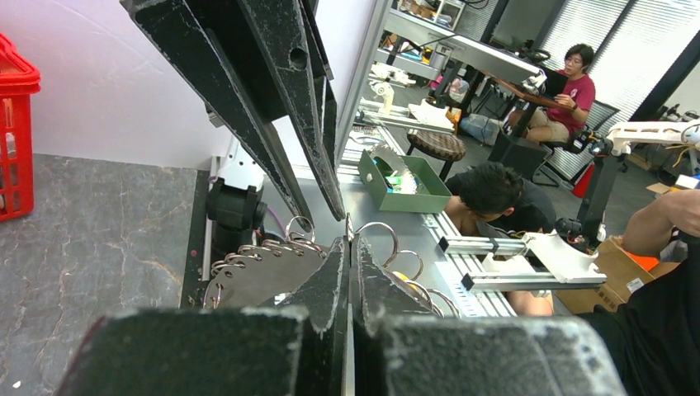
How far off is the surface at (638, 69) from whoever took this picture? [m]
3.39
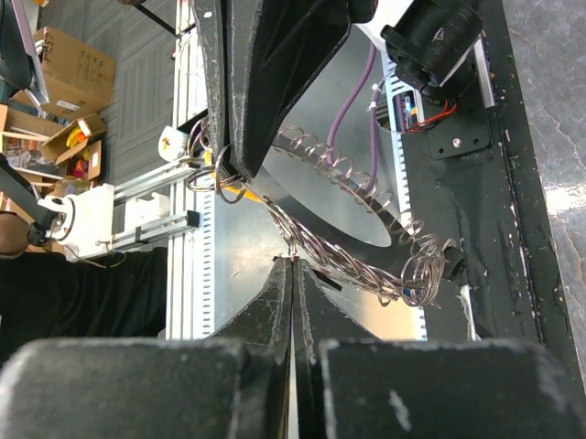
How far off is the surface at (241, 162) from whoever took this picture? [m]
0.14
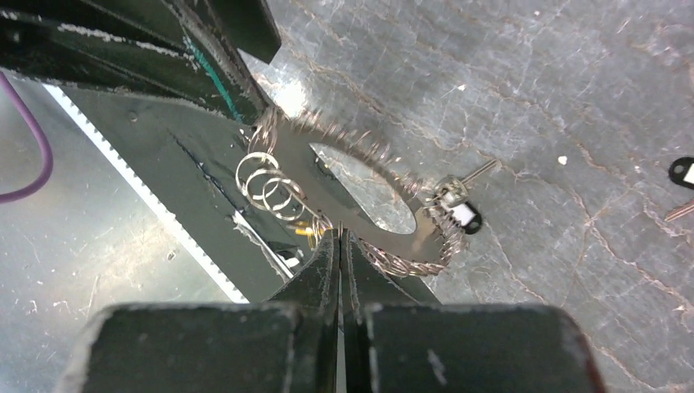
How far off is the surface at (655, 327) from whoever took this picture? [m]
0.29
